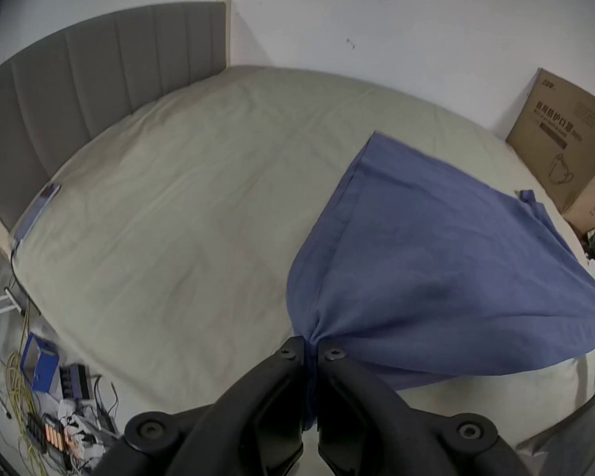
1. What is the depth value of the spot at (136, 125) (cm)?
Depth: 44 cm.
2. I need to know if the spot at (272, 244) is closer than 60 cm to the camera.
yes
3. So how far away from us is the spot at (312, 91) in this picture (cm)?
Depth: 61 cm.
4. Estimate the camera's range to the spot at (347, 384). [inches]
3 in.
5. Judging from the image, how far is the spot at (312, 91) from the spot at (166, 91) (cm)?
That's roughly 52 cm.
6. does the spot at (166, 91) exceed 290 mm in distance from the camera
yes
